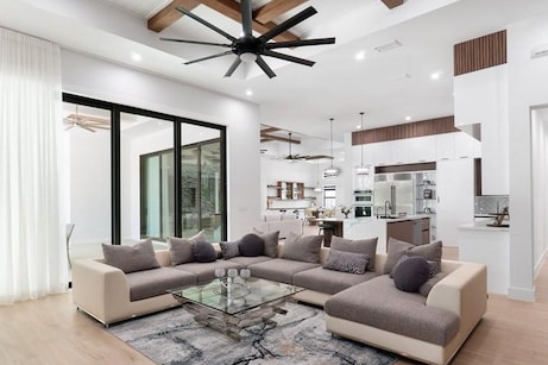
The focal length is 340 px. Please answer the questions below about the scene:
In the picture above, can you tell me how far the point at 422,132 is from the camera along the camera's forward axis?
9.24 metres

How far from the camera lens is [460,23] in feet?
14.1

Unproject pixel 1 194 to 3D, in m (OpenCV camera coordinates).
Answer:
(-3.37, 0.15, 4.12)

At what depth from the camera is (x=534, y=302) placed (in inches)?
162

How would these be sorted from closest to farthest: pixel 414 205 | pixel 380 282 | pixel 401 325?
pixel 401 325 < pixel 380 282 < pixel 414 205

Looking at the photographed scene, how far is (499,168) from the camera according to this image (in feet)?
15.2

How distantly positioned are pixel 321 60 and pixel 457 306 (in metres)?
3.90

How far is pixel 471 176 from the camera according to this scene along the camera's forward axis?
8.26 meters

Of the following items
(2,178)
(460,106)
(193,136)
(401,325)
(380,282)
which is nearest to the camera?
(401,325)

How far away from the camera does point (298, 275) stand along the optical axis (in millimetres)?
4000

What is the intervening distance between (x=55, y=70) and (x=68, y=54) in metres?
0.38

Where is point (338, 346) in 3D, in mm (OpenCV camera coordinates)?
(554, 1425, 2871)

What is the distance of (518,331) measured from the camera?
3243mm

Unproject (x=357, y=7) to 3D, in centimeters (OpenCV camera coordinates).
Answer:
(106, -223, 454)

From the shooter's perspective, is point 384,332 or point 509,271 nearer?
point 384,332

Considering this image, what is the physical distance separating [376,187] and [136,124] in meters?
6.40

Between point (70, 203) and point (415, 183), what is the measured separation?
7.94 metres

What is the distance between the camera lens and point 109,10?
14.7 feet

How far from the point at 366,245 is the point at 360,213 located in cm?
436

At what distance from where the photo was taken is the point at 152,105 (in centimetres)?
582

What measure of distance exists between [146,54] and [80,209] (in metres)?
2.57

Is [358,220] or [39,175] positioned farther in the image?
[358,220]

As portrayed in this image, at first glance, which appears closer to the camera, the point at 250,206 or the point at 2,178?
the point at 2,178
